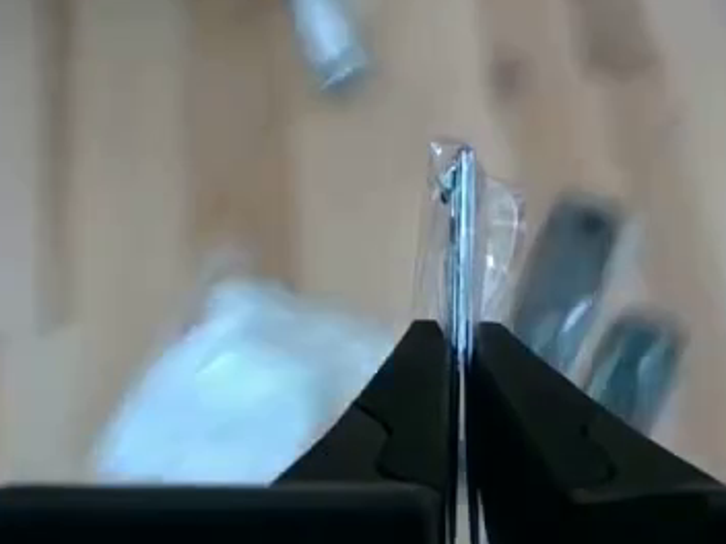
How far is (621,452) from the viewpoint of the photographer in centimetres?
6.5

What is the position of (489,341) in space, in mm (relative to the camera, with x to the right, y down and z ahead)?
(18, 10, 97)

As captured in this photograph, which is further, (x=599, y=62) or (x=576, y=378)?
(x=599, y=62)

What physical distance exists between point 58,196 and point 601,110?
9.12 inches

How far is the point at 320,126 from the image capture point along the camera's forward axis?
0.284m

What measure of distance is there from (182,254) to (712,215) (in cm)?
22.0

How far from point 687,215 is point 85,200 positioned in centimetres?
24.9

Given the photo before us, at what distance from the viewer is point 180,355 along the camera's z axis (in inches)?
9.54

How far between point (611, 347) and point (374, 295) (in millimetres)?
96

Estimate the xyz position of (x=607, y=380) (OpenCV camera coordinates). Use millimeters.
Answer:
(95, 42, 259)

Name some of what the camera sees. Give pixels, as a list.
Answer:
- slim clear-wrapped toiletry (454, 215)

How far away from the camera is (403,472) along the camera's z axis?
2.42 inches

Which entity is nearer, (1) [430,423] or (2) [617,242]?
(1) [430,423]

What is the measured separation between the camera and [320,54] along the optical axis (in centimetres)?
29.2

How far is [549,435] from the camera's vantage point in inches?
2.70

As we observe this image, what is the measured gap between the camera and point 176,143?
282mm

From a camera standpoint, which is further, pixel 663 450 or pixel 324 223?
pixel 324 223

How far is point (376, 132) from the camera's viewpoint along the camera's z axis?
0.931ft
